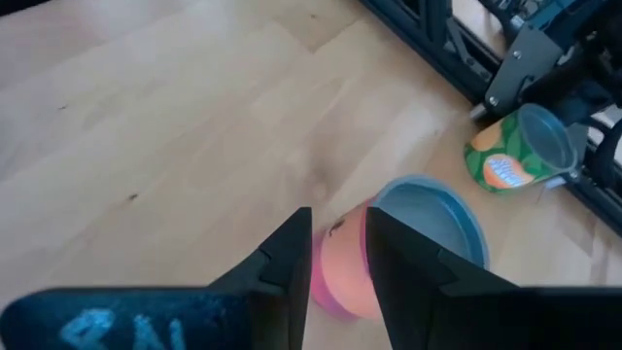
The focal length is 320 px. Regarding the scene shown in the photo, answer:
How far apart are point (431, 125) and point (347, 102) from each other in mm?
89

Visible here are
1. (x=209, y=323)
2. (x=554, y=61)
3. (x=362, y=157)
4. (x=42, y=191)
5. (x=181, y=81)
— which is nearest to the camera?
(x=209, y=323)

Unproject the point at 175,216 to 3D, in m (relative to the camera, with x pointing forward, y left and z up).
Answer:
(0.186, 0.080, -0.026)

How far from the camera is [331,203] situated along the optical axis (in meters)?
0.227

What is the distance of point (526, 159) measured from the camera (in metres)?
0.252

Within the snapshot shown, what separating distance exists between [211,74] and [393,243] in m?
0.204

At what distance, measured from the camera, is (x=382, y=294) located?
3.73 inches

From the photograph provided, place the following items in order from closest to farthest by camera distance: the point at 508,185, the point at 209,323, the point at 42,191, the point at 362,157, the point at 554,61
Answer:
the point at 209,323 < the point at 42,191 < the point at 362,157 < the point at 508,185 < the point at 554,61

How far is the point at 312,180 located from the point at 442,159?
13.4 cm

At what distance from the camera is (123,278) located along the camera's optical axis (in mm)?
164

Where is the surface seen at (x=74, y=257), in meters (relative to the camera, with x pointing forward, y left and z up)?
(0.160, 0.121, -0.043)

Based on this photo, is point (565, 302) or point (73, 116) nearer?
point (565, 302)

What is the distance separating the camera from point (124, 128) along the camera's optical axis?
197 mm

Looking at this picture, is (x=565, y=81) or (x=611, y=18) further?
(x=565, y=81)

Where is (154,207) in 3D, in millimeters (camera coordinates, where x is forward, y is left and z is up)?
(184, 91, -20)

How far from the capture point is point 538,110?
0.272 meters

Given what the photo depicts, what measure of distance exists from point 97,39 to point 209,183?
0.428ft

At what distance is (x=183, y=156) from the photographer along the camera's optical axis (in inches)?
7.98

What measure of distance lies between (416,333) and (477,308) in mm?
27

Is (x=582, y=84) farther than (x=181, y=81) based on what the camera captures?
Yes

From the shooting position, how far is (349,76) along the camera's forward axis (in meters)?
0.288

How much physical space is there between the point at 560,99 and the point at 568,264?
156mm

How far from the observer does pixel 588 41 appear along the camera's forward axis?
281 millimetres
